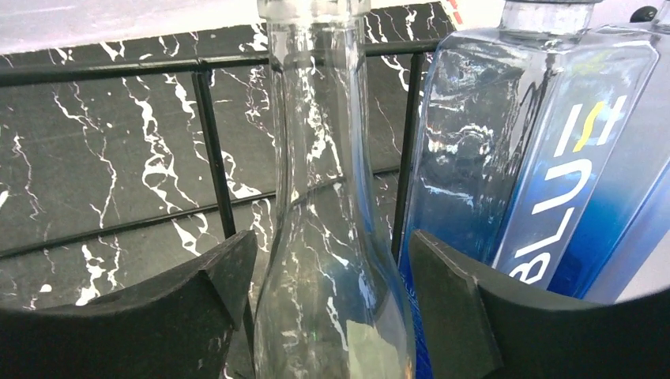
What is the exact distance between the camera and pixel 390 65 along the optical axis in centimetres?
39.1

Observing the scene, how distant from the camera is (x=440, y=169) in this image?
0.15 meters

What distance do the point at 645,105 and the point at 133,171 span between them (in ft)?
1.08

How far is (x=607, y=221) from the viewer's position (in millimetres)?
179

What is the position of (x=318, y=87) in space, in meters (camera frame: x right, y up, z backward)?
(-0.005, 0.033, -0.105)

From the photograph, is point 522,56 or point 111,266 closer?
point 522,56

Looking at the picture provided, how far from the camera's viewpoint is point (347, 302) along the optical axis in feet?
0.42

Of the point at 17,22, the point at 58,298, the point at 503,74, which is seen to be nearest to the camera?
the point at 503,74

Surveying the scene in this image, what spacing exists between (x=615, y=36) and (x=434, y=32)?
0.34 m

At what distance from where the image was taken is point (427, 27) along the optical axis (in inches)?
16.80

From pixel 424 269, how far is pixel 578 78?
0.08 metres

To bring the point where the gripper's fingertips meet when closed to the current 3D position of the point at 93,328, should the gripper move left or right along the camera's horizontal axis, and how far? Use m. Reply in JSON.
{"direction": "left", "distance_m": 0.035}

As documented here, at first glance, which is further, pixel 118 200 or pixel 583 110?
pixel 118 200

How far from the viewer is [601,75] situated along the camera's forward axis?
0.11 metres

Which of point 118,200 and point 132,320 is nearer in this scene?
point 132,320

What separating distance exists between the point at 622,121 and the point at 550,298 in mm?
97

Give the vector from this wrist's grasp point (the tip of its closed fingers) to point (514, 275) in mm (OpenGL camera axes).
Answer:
(83, -19, -5)

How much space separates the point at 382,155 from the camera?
0.35 m

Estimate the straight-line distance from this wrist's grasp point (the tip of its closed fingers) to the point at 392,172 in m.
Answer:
0.21

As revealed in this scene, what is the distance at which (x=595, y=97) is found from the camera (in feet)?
0.37

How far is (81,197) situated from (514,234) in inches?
11.71

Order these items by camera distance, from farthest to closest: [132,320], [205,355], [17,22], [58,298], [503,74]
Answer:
[17,22] → [58,298] → [503,74] → [205,355] → [132,320]

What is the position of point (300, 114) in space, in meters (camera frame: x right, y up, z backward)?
(-0.011, 0.025, -0.108)

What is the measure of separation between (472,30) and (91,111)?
29.8cm

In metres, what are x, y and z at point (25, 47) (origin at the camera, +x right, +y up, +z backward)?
(-0.256, 0.120, -0.281)

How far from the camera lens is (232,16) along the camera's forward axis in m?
0.34

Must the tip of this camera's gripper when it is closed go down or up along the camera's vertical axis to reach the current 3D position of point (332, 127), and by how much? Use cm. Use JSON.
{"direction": "up", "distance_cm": 4.0}
